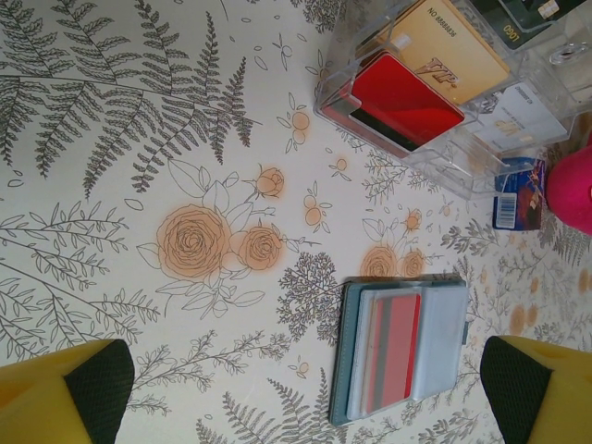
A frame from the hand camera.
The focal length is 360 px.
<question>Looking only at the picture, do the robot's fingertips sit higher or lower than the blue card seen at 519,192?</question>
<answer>lower</answer>
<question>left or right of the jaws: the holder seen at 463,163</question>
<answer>right</answer>
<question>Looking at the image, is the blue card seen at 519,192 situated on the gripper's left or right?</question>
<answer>right</answer>
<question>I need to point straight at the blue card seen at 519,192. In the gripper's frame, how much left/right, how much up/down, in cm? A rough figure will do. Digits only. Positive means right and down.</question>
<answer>[21, 6]</answer>
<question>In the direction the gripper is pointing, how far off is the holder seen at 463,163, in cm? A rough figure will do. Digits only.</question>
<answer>25</answer>
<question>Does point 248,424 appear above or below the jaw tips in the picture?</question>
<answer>below</answer>
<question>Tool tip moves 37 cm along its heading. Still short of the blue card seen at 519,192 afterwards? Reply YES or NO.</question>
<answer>NO</answer>
